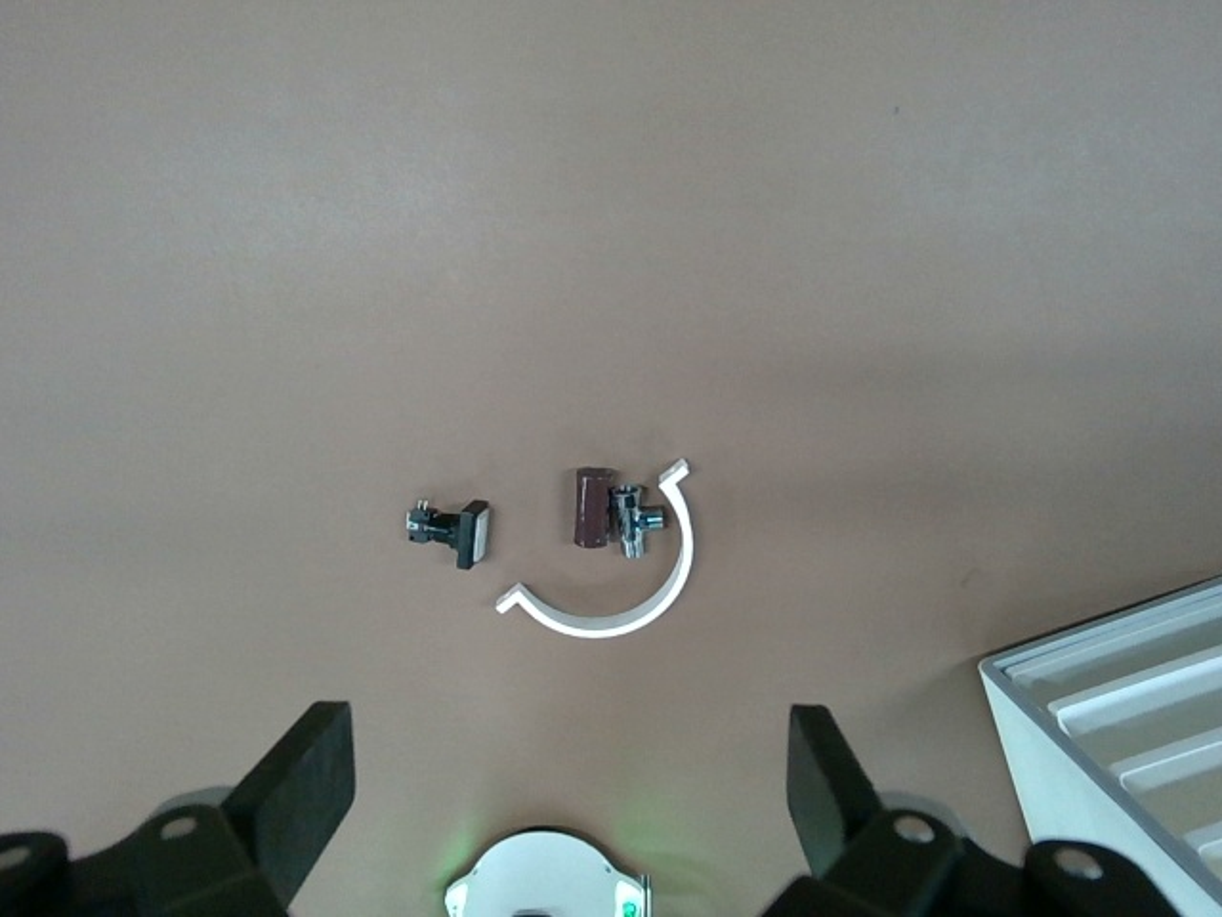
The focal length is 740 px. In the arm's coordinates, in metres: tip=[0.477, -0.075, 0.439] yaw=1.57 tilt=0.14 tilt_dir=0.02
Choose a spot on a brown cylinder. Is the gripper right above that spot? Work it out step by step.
Brown cylinder: pixel (592, 526)
Where the gripper would land: (602, 421)
Offset right in the image ≈ -0.009 m
Offset up in the image ≈ -0.080 m
Image right, in the arm's axes = (cos(yaw), sin(yaw)) = (cos(1.57), sin(1.57)) = (0.001, 1.000)
Image up, in the arm's axes = (-sin(yaw), cos(yaw)) = (-1.000, 0.001)
Move = offset right * image right + offset up * image up = -0.009 * (0.001, 1.000) + (-0.080) * (-1.000, 0.001) = (0.080, -0.009) m
Goal = tip + move = (0.477, -0.075) + (0.080, -0.009) = (0.557, -0.084) m
Length of the move = sqrt(0.080^2 + (-0.009)^2) = 0.081 m
Lined up (within 0.02 m)? 0.081 >= 0.02, so no
